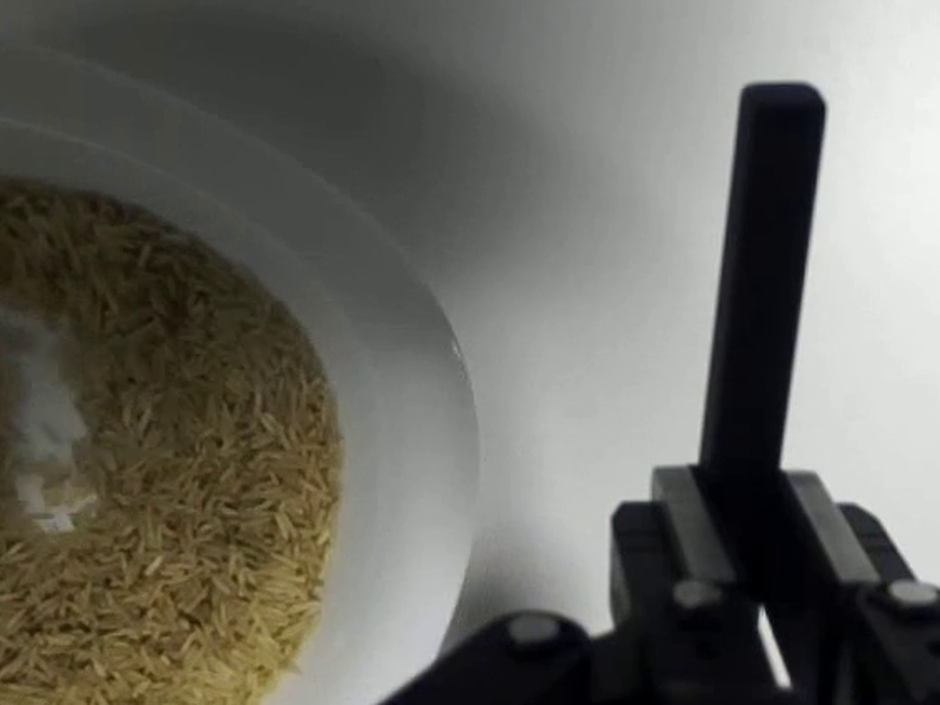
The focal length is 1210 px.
The estimated length of the spoon is 54mm.
In reality, the spoon is 11mm wide.
The 3D distance between the rice located at (170, 571) and the white dish located at (395, 489) comes to 63mm.
